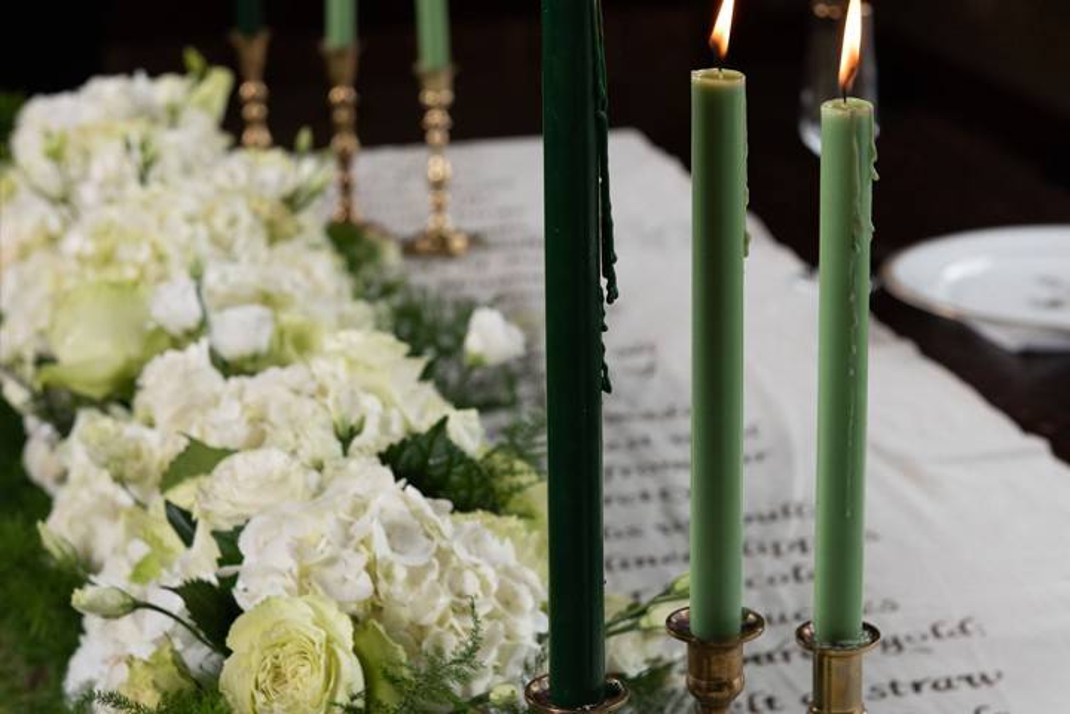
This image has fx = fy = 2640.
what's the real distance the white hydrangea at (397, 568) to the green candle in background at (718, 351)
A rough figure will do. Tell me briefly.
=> 199 mm
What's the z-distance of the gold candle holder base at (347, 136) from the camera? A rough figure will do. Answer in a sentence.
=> Its depth is about 2126 mm.
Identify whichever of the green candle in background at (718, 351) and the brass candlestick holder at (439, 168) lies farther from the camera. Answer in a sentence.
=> The brass candlestick holder is the farther one.
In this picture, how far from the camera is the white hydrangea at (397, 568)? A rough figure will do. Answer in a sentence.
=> It's roughly 1127 mm from the lens.
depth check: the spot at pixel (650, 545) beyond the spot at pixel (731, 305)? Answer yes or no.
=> yes
